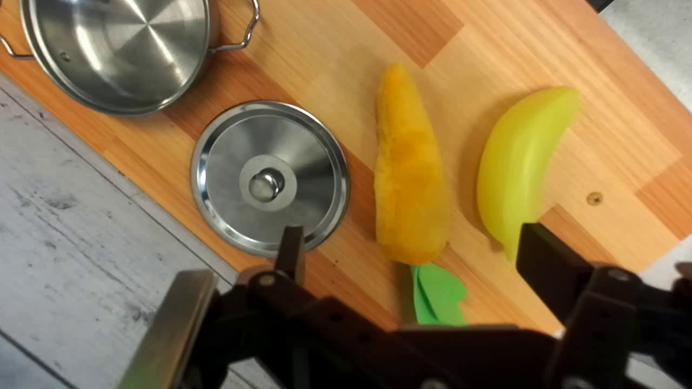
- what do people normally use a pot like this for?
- cooking food
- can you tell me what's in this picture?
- a robot gripper is over a wooden board holding a metal pot, its lid, a plush carrot and a yellow toy banana, with a greyish wood-look surface beside it.
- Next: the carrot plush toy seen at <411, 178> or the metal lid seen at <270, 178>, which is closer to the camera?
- the carrot plush toy
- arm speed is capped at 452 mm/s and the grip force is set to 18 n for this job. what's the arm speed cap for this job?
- the arm speed is capped at 452 mm/s.
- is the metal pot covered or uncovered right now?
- uncovered
